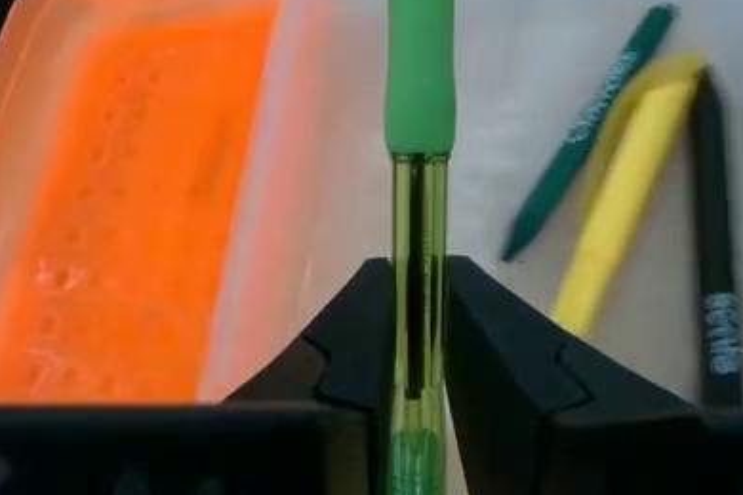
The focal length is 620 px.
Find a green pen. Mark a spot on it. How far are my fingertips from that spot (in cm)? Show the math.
Where the fingertips would meet: pixel (423, 291), depth ≈ 11.0 cm
Green pen: pixel (559, 176), depth ≈ 17.2 cm
Ahead = object depth - fingertip depth = 17.2 - 11.0 = 6.2 cm
Right of the fingertips ≈ 4.4 cm
Down from the fingertips ≈ -2.1 cm
Distance = sqrt(ahead^2 + right^2 + down^2) = sqrt(6.2^2 + 4.4^2 + (-2.1)^2) = 7.9 cm
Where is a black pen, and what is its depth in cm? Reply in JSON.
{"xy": [724, 360], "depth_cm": 14.0}
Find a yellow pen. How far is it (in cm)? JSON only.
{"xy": [656, 101], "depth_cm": 16.3}
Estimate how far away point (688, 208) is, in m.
0.16
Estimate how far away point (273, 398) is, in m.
0.06
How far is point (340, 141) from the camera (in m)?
0.21
